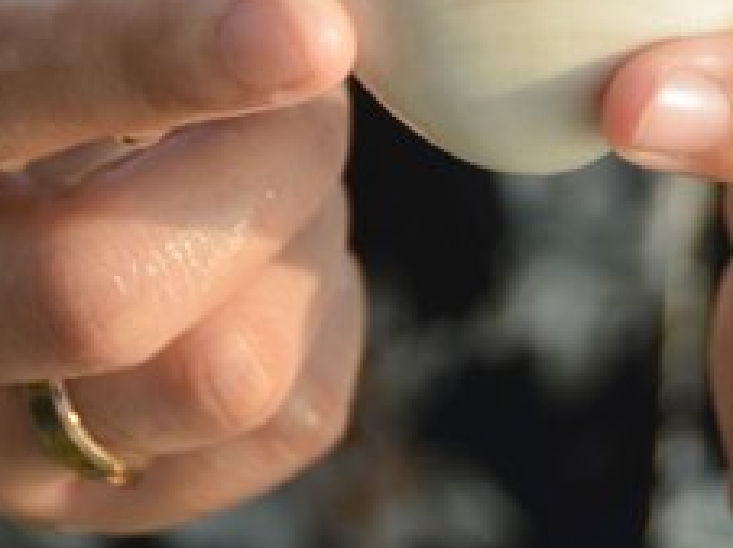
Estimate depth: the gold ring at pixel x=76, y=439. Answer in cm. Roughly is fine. 42
